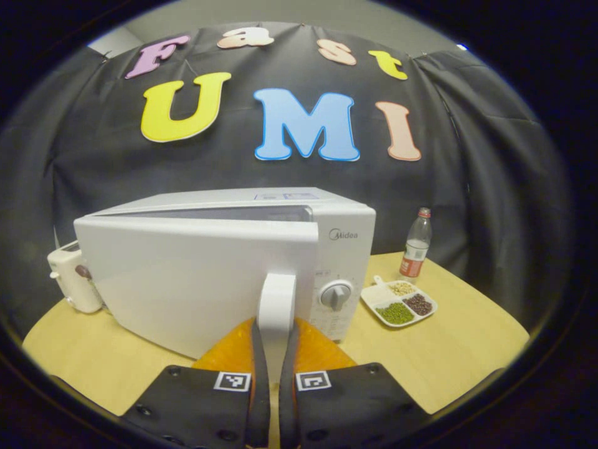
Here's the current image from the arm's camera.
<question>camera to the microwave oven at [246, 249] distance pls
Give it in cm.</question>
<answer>12.9</answer>
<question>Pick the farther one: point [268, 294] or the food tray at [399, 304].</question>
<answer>food tray at [399, 304]</answer>
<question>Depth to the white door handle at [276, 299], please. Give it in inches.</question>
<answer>4.5</answer>
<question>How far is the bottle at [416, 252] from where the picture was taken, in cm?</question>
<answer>46.6</answer>
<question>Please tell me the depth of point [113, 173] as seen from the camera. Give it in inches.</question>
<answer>18.2</answer>
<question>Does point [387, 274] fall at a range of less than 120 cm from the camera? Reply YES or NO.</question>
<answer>YES</answer>
